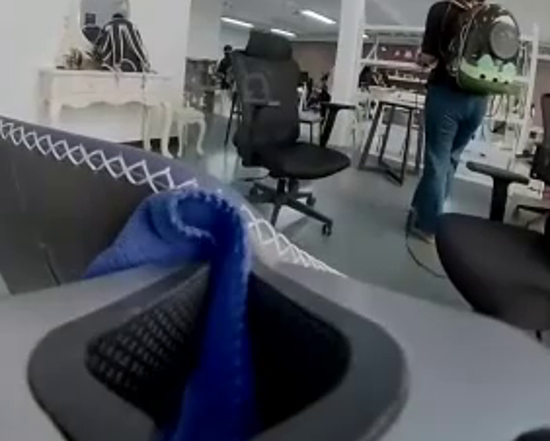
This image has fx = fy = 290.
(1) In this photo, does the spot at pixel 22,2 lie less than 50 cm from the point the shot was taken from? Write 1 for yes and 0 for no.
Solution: 0
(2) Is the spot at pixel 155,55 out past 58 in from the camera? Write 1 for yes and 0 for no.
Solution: 1
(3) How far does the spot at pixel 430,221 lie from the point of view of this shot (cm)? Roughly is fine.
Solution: about 189 cm
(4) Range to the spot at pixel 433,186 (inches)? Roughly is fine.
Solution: about 69 in
